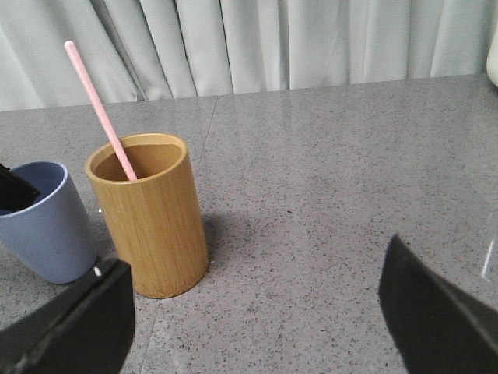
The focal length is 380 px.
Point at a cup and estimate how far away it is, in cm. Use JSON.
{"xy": [151, 212], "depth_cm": 29.9}
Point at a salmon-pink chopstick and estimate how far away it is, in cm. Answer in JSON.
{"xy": [70, 46], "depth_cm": 31.2}
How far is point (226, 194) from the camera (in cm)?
47.8
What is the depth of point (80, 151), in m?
0.612
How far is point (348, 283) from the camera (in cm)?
34.8
